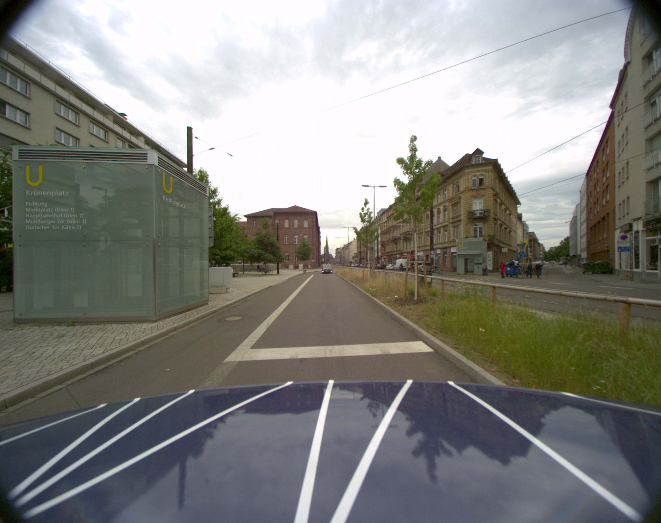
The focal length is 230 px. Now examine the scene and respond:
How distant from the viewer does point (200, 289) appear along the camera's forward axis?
26.7 ft

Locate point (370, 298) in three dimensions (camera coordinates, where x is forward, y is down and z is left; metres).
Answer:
(9.81, 1.45, -1.65)

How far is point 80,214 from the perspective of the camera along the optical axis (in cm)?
572

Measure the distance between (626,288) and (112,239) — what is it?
24.1 meters

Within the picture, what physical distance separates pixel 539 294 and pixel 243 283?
19.3 meters

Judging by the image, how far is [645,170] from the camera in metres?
16.0

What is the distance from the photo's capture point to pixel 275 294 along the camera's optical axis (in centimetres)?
1302

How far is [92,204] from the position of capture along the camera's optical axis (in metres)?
5.73

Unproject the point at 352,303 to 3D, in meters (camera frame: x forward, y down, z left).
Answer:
(9.54, 1.60, -0.84)

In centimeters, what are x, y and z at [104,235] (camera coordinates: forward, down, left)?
(573, -71, 561)

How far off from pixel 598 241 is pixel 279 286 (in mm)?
45322

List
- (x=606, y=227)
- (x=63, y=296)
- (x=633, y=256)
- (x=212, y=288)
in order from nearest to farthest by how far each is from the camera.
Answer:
1. (x=63, y=296)
2. (x=212, y=288)
3. (x=633, y=256)
4. (x=606, y=227)

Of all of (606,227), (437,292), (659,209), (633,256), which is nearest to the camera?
(437,292)

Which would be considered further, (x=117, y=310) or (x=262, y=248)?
(x=262, y=248)

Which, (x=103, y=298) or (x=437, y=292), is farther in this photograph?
(x=437, y=292)

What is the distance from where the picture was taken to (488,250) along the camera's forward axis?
32.6 m

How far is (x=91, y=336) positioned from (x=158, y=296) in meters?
1.51

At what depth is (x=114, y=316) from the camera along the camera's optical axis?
5770 mm

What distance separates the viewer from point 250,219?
6497 centimetres

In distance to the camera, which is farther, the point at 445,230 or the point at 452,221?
the point at 445,230

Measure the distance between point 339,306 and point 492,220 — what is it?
33029mm

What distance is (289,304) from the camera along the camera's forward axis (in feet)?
31.8

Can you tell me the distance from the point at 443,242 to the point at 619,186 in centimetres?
2026
